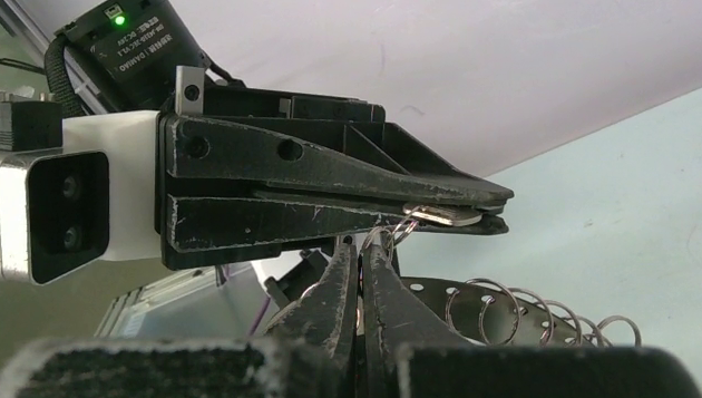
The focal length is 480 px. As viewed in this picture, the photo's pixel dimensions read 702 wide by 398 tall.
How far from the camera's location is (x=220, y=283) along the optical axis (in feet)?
2.752

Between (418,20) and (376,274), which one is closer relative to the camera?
(376,274)

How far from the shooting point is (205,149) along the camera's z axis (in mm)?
174

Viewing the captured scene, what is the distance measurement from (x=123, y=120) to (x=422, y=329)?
150 millimetres

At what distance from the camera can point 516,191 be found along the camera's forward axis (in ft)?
2.177

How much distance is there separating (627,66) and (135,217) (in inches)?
28.96

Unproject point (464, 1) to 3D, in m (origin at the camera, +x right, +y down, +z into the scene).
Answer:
(0.154, -0.269, 0.646)

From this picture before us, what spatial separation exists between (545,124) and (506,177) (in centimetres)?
12.8

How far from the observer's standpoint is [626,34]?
66.8 centimetres

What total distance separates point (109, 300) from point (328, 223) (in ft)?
3.295

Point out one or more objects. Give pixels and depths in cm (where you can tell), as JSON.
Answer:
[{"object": "grey keyring", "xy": [451, 314]}, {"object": "thin silver key", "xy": [444, 216], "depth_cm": 16.8}]

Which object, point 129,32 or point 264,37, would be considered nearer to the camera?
point 129,32

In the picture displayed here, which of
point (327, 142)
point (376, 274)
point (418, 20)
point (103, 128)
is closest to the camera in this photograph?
point (376, 274)

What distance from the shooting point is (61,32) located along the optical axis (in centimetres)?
22.6

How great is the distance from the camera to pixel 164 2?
0.243m

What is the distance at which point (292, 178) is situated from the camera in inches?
6.94

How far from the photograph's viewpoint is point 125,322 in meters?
0.883

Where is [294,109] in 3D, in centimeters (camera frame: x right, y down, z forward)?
(-2.4, -3.8, 20.3)
